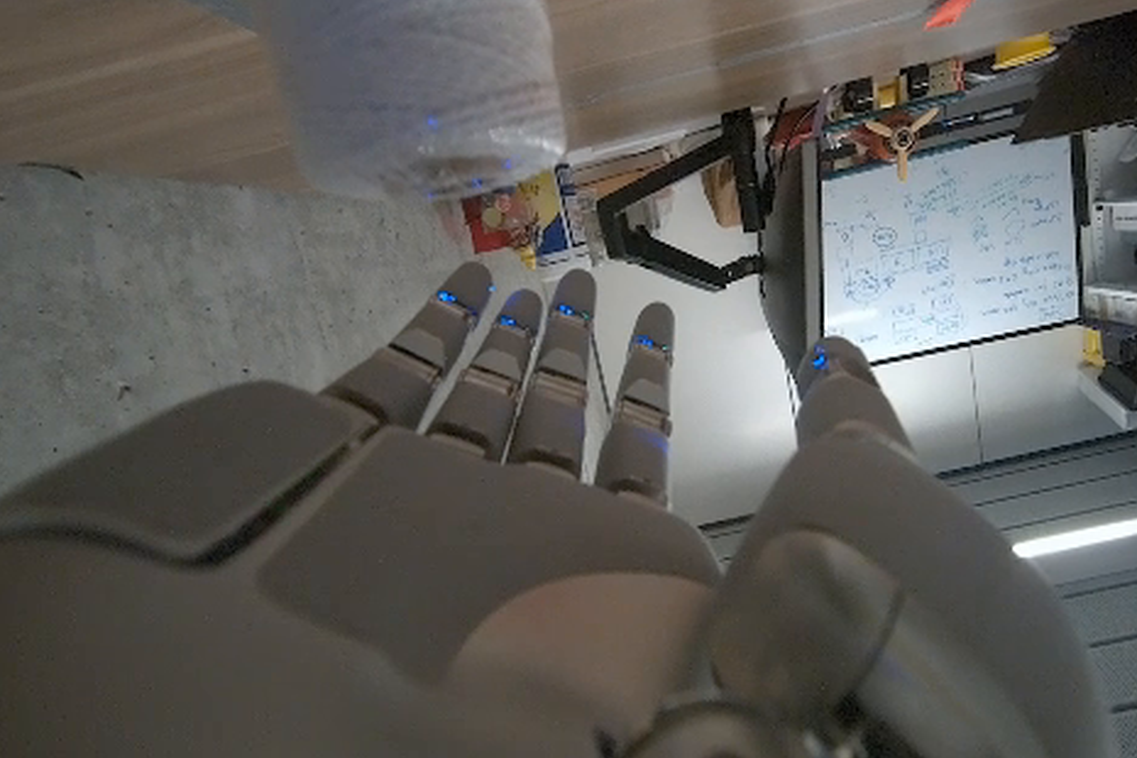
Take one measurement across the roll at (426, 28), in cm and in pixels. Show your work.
Real size ≈ 4.6 cm
Edges: (270, 49), (547, 12)
Size in the image = √((547 − 270)² + (49 − 12)²) = 279 px
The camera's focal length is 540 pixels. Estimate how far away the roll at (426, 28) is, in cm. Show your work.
Distance = focal length × real size / size in the image = 540 × 4.6 / 279 = 8.9 cm
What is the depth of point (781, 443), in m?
2.646
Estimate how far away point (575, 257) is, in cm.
105.6
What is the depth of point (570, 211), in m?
1.044
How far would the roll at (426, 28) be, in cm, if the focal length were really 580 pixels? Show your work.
Distance = focal length × real size / size in the image = 580 × 4.6 / 279 = 9.6 cm
